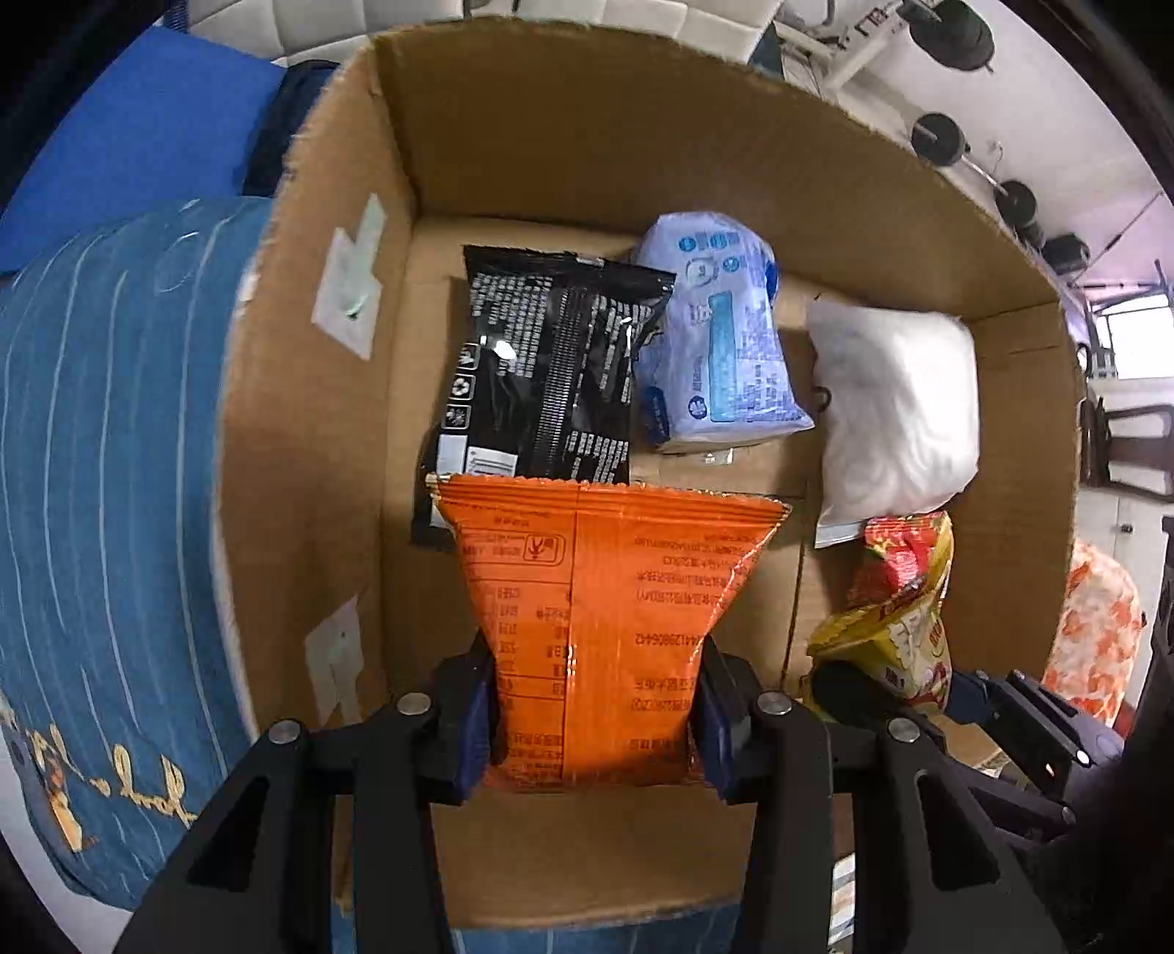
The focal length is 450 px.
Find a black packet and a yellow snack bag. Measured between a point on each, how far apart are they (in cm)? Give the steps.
Black packet: at (540, 392), depth ≈ 16.5 cm
Yellow snack bag: at (899, 584), depth ≈ 17.8 cm
Difference in the image plane ≈ 18.7 cm
Depth difference = 17.8 − 16.5 = 1.3 cm
Distance = √(difference in the image plane² + depth difference²) = √(18.7² + 1.3²) = 18.7 cm
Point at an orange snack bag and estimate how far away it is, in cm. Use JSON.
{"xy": [601, 588], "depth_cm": 8.8}
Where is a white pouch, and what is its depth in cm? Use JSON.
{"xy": [899, 376], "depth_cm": 15.6}
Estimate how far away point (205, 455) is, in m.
0.140
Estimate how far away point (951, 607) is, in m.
0.209
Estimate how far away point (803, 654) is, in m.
0.212
